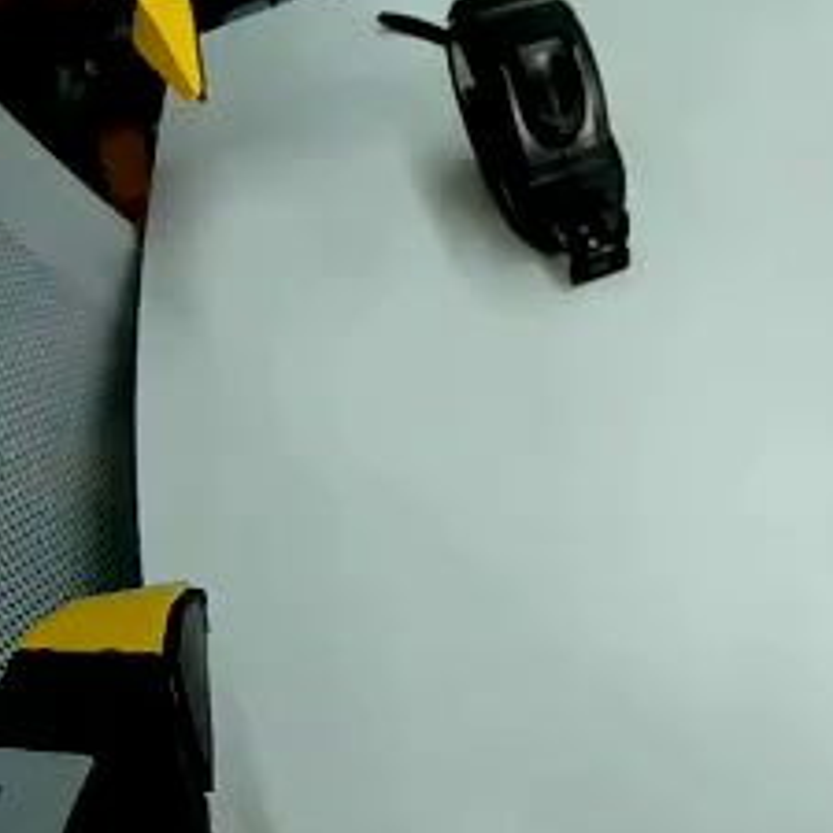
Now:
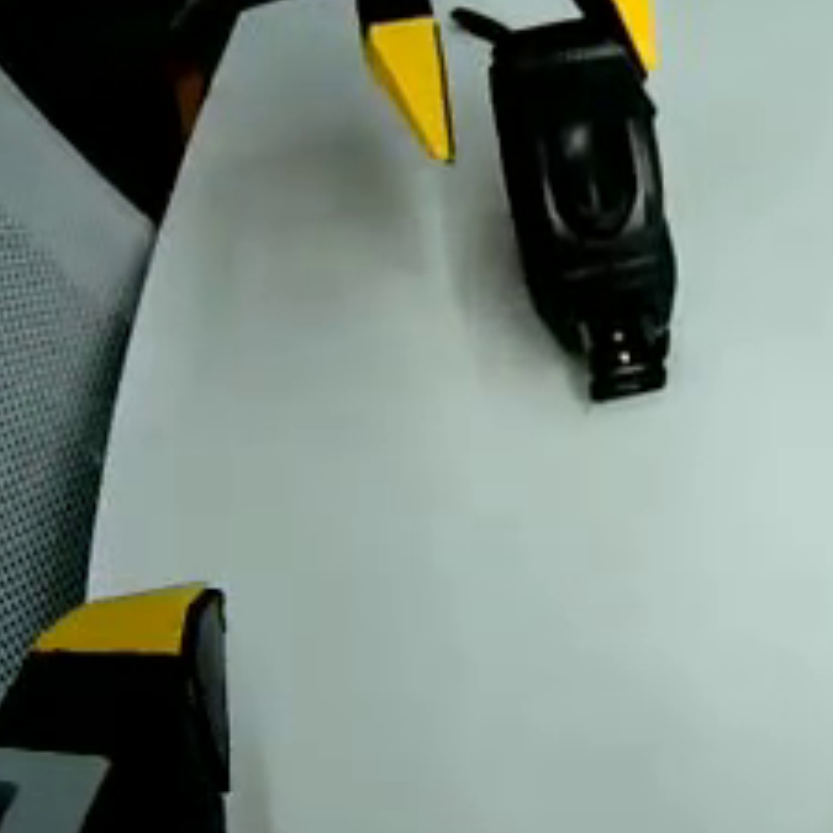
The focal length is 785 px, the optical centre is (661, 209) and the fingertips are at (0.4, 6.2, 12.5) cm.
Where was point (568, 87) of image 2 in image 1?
[524, 24]
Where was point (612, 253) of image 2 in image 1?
[571, 159]
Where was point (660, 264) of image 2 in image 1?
[612, 167]
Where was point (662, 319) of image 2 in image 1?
[620, 211]
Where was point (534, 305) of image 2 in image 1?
[506, 221]
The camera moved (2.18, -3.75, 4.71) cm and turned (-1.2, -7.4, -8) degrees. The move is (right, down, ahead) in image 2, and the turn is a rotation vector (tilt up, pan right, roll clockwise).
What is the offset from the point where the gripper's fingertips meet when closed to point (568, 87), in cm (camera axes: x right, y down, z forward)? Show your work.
Same point in image 1: (524, 24)
Lens distortion: small
Without the rotation = (524, 24) rotated by (1.2, 7.4, 8) degrees = (654, -1)
Disparity in y = -1 - 87 = -88 px
Pixels from centre = -1 - 209 = -210 px
Depth = (focal length * move down - pixels from centre * move ahead) / disparity = (785 * (-3.75) - (-210) * 4.71) / (-88) = (-2943.75 - (-989.1)) / (-88) = -1954.65 / (-88) = 22.2 cm
Right of the camera = (x - centre x) * depth / focal length = (568 - 661) * 22.2 / 785 = -2.6 cm
Down from the camera = (y - centre y) * depth / focal length = (87 - 209) * 22.2 / 785 = -3.5 cm
Offset = (right, down, depth) - fingertips = (-2.6, -3.5, 22.2) - (0.4, 6.2, 12.5) = (-3.0, -9.7, 9.7) cm
If I closed now, would that point be between the fingertips? no
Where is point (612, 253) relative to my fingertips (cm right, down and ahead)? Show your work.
Same point in image 1: (571, 159)
Lens distortion: small
Without the rotation = (571, 159) rotated by (1.2, 7.4, 8) degrees = (681, 138)
Disparity in y = 138 - 253 = -115 px
Pixels from centre = 138 - 209 = -71 px
Depth = (focal length * move down - pixels from centre * move ahead) / disparity = (785 * (-3.75) - (-71) * 4.71) / (-115) = (-2943.75 - (-334.41)) / (-115) = -2609.34 / (-115) = 22.7 cm
Right of the camera = (x - centre x) * depth / focal length = (612 - 661) * 22.7 / 785 = -1.4 cm
Down from the camera = (y - centre y) * depth / focal length = (253 - 209) * 22.7 / 785 = 1.3 cm
Offset = (right, down, depth) - fingertips = (-1.4, 1.3, 22.7) - (0.4, 6.2, 12.5) = (-1.8, -4.9, 10.2) cm
If I closed now, would that point be between the fingertips? no
